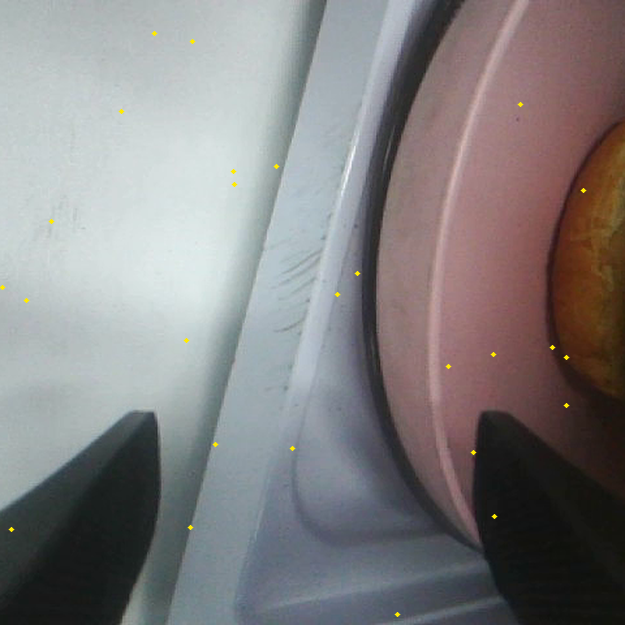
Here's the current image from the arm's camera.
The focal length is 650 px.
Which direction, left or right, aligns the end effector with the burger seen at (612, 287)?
My answer: right.
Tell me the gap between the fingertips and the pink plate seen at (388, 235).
About 55 mm.
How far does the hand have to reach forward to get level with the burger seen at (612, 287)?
I'd say 85 mm.
